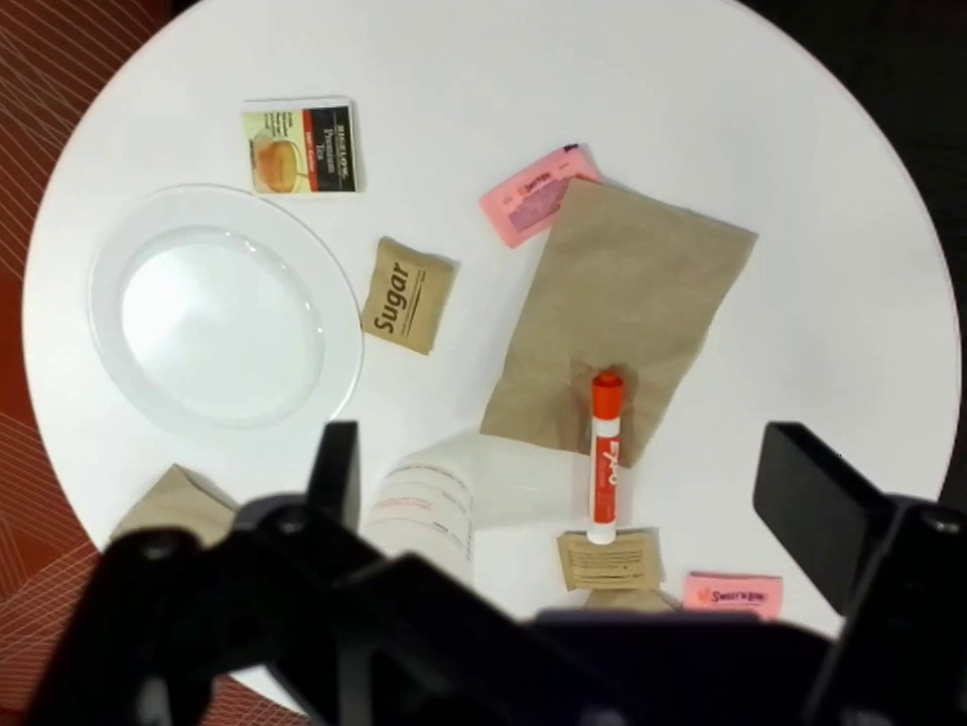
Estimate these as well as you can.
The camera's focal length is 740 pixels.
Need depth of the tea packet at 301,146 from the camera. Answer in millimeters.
Roughly 417 mm.
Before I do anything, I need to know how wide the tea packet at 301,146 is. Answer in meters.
That'd be about 0.06 m.
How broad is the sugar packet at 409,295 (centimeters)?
Roughly 5 cm.
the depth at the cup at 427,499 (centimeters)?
About 45 cm from the camera.
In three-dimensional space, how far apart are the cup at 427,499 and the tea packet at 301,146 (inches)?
Best guess: 9 in.
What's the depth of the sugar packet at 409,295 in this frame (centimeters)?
44 cm or so.
